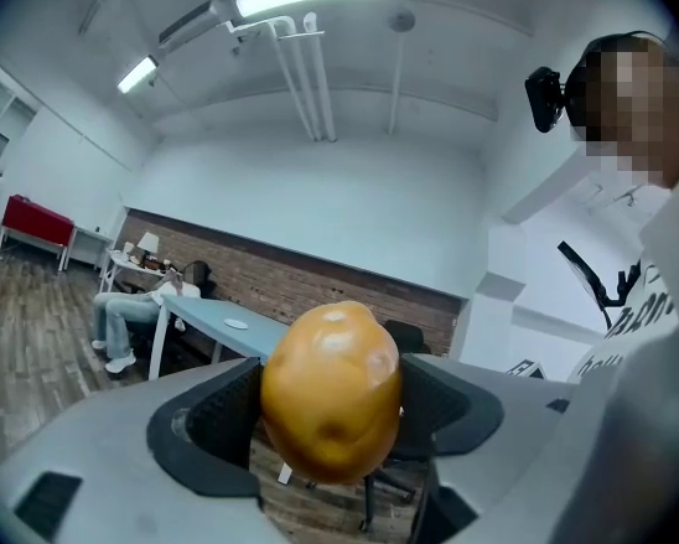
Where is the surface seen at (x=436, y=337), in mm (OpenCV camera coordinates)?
(849, 574, 1505)

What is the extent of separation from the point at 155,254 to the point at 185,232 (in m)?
0.67

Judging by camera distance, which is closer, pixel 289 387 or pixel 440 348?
pixel 289 387

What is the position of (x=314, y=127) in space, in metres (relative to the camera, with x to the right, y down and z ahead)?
(-0.260, -1.580, 1.716)

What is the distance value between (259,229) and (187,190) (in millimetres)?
1504

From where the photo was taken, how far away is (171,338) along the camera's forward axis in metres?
1.20

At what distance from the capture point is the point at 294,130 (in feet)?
6.52

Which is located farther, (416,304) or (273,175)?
(273,175)

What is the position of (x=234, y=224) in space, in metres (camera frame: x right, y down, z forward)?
(-1.109, -0.499, 1.787)

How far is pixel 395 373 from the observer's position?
81 millimetres

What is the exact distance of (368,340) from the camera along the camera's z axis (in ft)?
0.27

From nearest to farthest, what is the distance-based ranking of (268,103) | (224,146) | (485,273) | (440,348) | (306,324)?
(306,324) → (485,273) → (440,348) → (268,103) → (224,146)

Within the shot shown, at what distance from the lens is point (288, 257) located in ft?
5.87

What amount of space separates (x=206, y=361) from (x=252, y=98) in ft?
10.60

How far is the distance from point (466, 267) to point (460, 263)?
0.07m

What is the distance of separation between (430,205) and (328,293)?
1256 mm

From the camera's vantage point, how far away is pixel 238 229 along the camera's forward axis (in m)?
1.77

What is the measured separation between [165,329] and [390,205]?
2070 millimetres

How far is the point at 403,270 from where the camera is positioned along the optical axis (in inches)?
60.11

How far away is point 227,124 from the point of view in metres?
2.18

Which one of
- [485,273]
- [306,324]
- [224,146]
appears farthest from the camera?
[224,146]

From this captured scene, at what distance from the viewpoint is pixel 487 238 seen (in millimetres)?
1310

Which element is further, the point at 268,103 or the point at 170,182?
the point at 170,182
